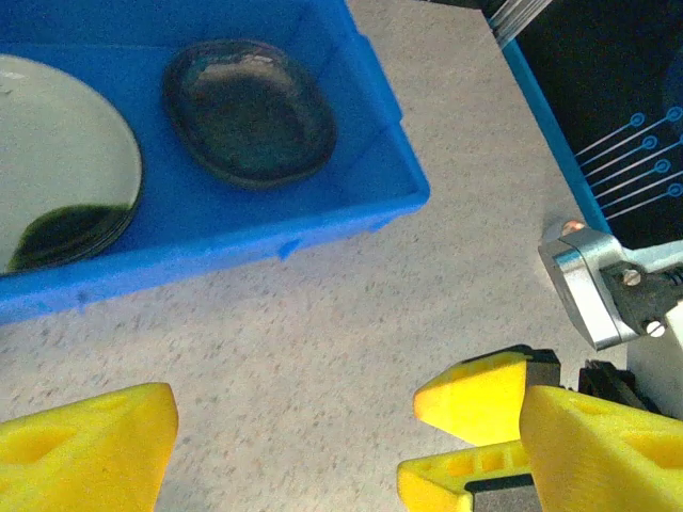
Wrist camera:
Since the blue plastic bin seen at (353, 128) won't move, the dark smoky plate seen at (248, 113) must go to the right in the image to meet it.
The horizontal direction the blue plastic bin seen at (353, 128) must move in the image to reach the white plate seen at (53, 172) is left.
